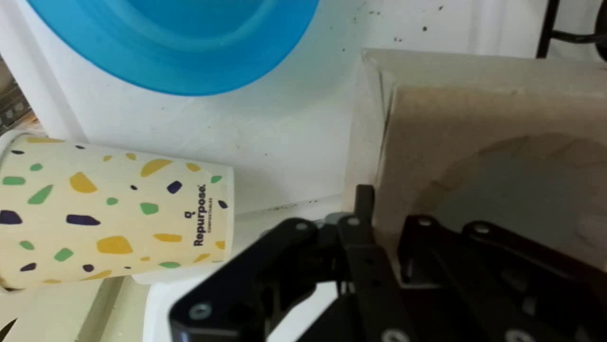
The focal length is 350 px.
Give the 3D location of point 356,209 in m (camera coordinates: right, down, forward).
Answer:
(0.021, 0.015, 0.140)

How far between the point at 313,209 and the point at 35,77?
0.19m

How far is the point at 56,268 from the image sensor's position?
17.0 centimetres

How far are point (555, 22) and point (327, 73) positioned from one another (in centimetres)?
14.7

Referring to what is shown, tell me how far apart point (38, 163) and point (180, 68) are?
8.3 cm

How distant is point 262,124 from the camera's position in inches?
8.79

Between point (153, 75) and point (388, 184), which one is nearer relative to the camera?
point (388, 184)

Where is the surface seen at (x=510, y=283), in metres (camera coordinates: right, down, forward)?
(0.067, 0.036, 0.114)

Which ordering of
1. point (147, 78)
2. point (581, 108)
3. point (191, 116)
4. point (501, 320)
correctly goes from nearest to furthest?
point (501, 320), point (581, 108), point (147, 78), point (191, 116)

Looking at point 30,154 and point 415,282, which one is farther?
point 30,154

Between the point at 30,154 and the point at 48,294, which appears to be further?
the point at 48,294

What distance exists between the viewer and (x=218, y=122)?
21.8 cm

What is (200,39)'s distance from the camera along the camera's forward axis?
0.19 meters

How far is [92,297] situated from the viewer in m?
0.35

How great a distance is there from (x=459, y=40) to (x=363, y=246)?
0.565ft

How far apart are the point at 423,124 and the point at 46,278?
0.621 ft

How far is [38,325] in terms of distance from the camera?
339 millimetres

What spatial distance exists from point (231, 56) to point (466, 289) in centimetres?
14.9

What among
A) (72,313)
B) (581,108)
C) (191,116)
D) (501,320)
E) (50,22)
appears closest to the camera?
(501,320)

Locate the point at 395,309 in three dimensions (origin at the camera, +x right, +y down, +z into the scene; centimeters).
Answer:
(2.0, 3.0, 7.7)

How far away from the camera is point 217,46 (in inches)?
7.35

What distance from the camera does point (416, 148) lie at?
11.9 centimetres

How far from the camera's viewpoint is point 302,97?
0.22 metres
